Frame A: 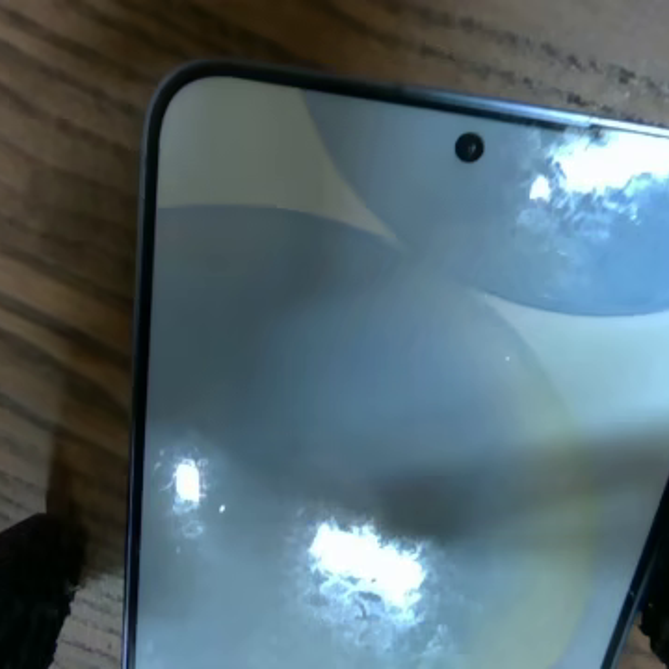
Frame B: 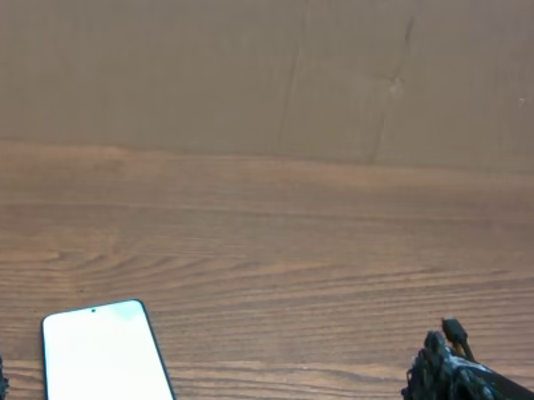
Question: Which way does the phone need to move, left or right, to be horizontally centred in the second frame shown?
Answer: right

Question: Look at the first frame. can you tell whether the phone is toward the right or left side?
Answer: right

